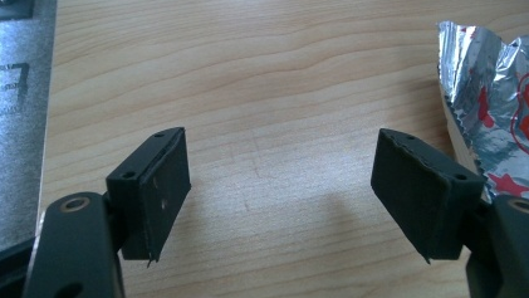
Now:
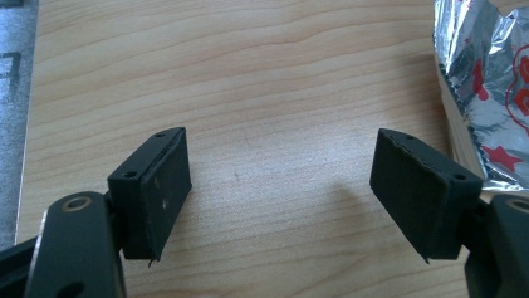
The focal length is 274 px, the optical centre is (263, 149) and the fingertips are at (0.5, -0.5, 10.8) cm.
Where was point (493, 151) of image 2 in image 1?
[499, 179]
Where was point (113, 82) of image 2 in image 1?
[126, 111]
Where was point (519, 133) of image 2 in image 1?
[526, 161]
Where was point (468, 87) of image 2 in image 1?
[473, 115]
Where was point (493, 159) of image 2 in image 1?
[499, 187]
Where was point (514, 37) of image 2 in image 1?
[518, 64]
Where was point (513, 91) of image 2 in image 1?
[518, 118]
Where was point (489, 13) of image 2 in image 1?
[492, 43]
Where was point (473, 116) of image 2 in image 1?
[478, 143]
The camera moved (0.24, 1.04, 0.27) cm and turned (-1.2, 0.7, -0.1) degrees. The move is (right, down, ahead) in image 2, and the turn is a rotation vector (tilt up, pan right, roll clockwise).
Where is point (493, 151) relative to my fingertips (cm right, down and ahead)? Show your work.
Match in image 1: (499, 179)
Lens distortion: small
Without the rotation = (499, 179) rotated by (1.2, -0.7, 0.1) degrees = (493, 173)
Shift in y = 173 − 151 = 22 px
Pixels from centre = 173 − 149 = 24 px
Depth = (focal length × move down − pixels from centre × move ahead) ÷ shift = (274 × 1.04 − 24 × 0.27) ÷ 22 = (284.96 − 6.48) ÷ 22 = 278.48 ÷ 22 = 12.7 cm
Right of the camera = (x − centre x) × depth ÷ focal length = (493 − 263) × 12.7 ÷ 274 = 10.7 cm
Down from the camera = (y − centre y) × depth ÷ focal length = (151 − 149) × 12.7 ÷ 274 = 0.1 cm
Offset = (right, down, depth) − fingertips = (10.7, 0.1, 12.7) − (0.5, -0.5, 10.8) = (10.2, 0.6, 1.9) cm
If I closed now, would that point be between the fingertips? no
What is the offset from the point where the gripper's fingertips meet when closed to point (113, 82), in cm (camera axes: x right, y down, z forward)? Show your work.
Match in image 1: (126, 111)
Lens distortion: small
Without the rotation = (126, 111) rotated by (1.2, -0.7, 0.1) degrees = (121, 105)
Shift in y = 105 − 82 = 23 px
Pixels from centre = 105 − 149 = -44 px
Depth = (focal length × move down − pixels from centre × move ahead) ÷ shift = (274 × 1.04 − (-44) × 0.27) ÷ 23 = (284.96 − (-11.88)) ÷ 23 = 296.84 ÷ 23 = 12.9 cm
Right of the camera = (x − centre x) × depth ÷ focal length = (113 − 263) × 12.9 ÷ 274 = -7.1 cm
Down from the camera = (y − centre y) × depth ÷ focal length = (82 − 149) × 12.9 ÷ 274 = -3.2 cm
Offset = (right, down, depth) − fingertips = (-7.1, -3.2, 12.9) − (0.5, -0.5, 10.8) = (-7.6, -2.7, 2.1) cm
If I closed now, would that point be between the fingertips? no
